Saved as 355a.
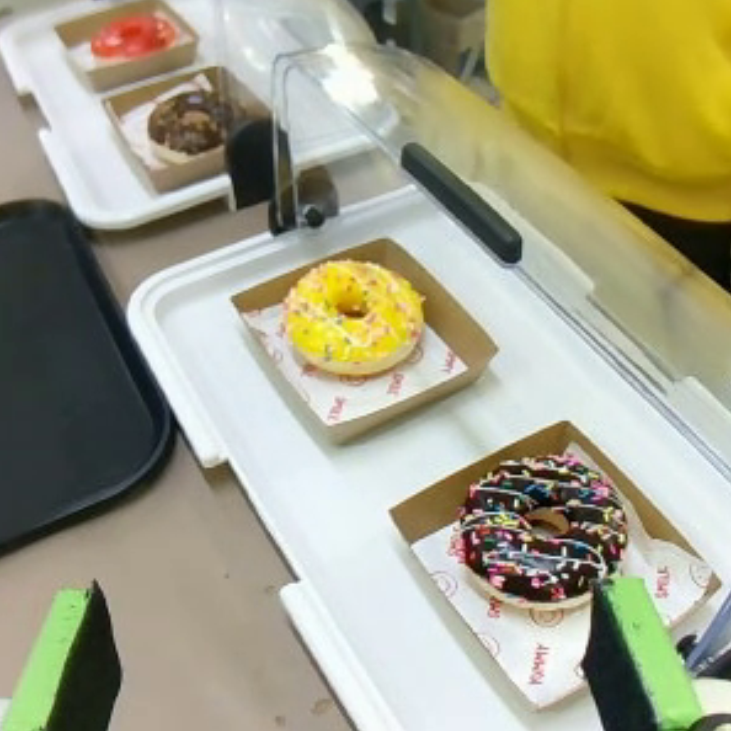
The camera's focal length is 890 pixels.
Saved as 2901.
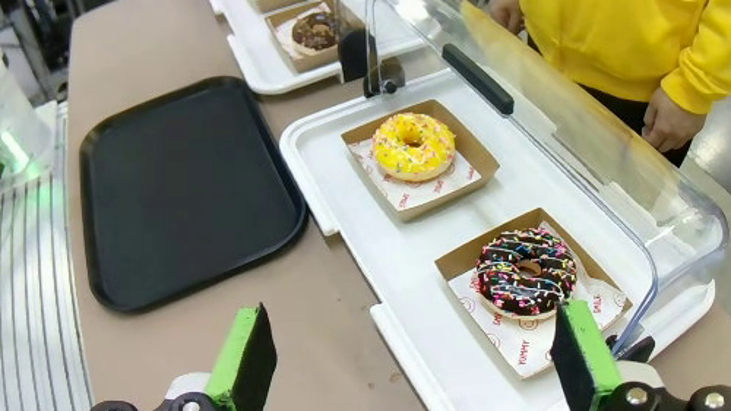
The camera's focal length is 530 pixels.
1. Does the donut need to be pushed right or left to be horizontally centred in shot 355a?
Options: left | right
left
